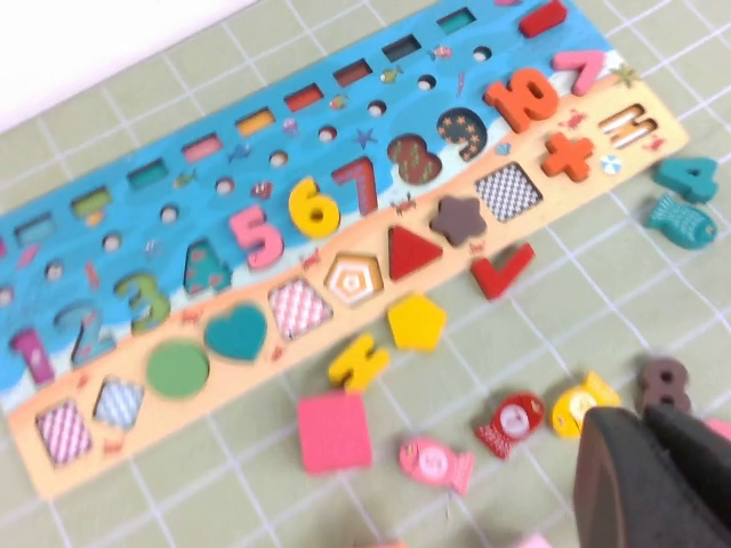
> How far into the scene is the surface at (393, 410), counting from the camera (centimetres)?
Around 40.6 centimeters.
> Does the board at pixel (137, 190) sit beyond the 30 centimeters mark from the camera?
Yes.
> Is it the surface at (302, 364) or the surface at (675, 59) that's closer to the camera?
The surface at (302, 364).
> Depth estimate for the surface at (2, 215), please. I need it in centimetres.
Around 45.7 centimeters.
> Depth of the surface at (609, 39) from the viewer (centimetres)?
Around 49.9 centimeters.
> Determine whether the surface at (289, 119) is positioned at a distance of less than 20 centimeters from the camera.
No.
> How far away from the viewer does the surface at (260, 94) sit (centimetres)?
Around 48.8 centimeters.
